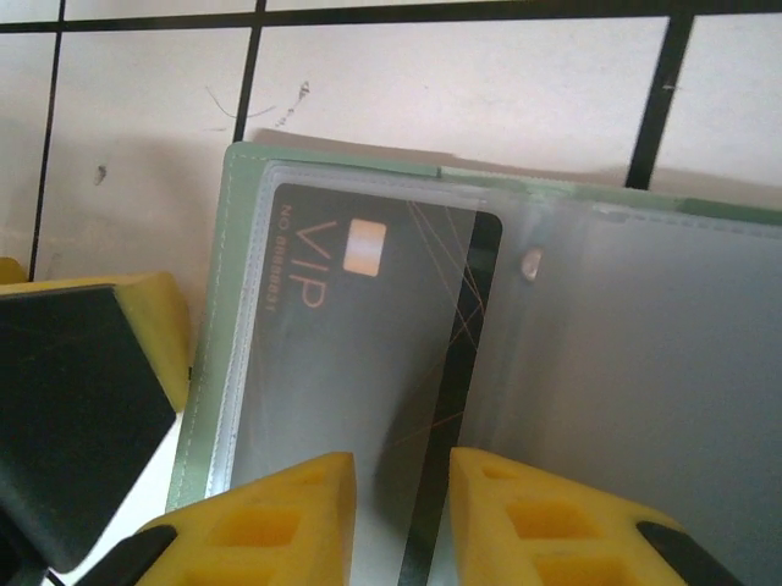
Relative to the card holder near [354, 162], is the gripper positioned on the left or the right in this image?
right

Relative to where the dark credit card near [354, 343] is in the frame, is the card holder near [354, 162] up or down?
up

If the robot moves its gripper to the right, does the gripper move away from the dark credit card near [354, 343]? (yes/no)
Yes

